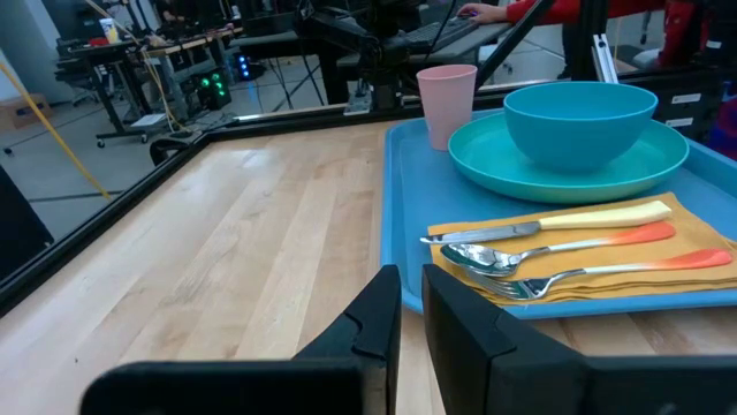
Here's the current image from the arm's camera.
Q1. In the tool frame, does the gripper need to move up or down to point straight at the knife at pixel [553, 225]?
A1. down

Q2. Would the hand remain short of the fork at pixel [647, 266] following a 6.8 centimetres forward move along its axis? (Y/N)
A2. Y.

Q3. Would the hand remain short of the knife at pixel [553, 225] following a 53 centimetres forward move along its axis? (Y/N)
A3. N.

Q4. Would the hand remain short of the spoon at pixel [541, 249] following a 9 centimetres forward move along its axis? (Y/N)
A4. Y.

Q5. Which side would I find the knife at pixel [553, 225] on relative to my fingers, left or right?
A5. right

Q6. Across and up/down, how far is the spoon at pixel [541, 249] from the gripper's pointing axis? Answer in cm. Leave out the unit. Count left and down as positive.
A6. -13.2, 8.0

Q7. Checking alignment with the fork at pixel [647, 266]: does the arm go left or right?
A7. right

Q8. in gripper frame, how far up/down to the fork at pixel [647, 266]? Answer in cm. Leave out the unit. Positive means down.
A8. 7.8

